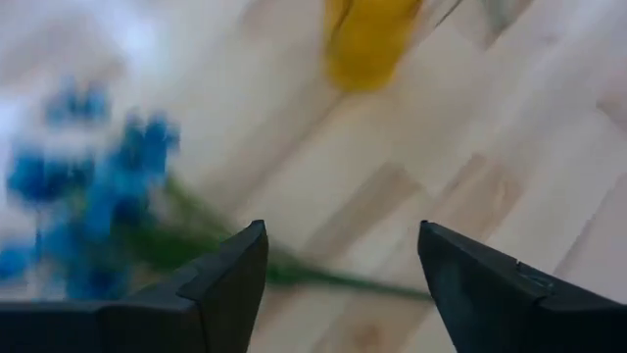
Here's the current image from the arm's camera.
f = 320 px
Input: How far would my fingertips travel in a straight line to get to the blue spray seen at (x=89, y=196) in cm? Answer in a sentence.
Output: I estimate 16.4 centimeters.
